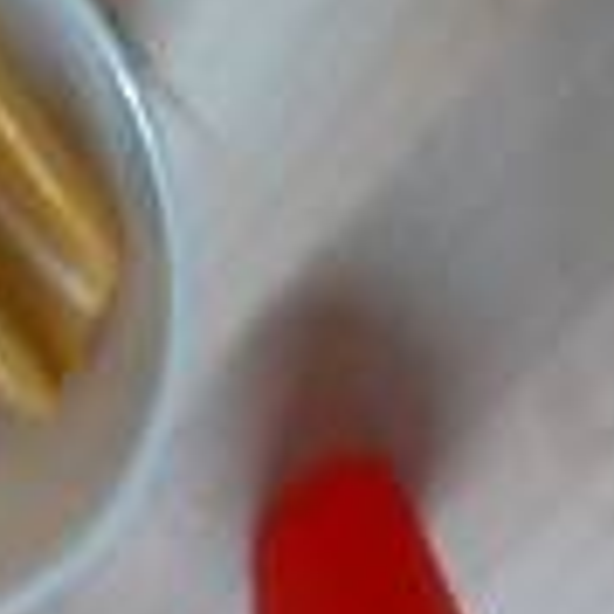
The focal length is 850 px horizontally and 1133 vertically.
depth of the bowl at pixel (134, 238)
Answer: 7.1 inches.
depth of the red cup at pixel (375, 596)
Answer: 8.3 inches.
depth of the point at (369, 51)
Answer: 7.9 inches.
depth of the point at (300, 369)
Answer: 9.2 inches.
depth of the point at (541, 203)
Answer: 8.9 inches.
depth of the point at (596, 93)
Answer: 8.5 inches.
